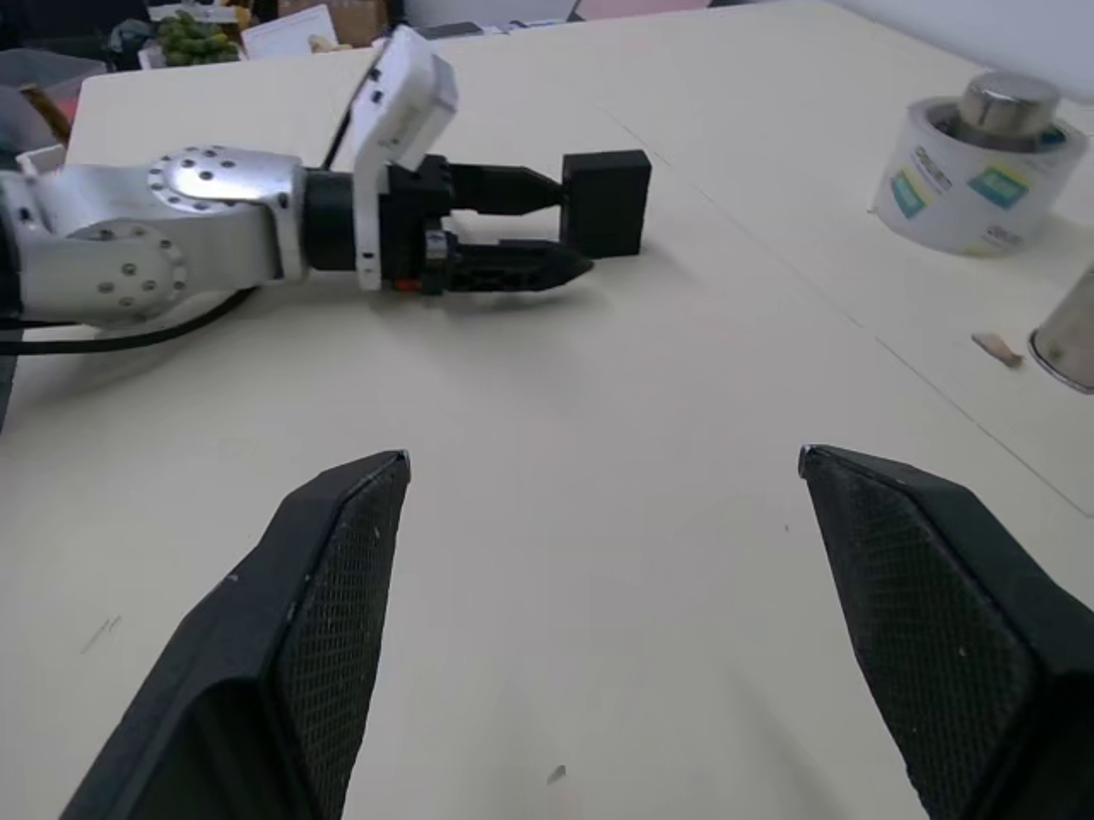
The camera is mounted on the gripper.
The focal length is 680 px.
Input: From the camera, how far is the box? Use cm. Round it.
Output: 36
Input: open gripper how much for the box? Use cm. Round it.
Output: 5
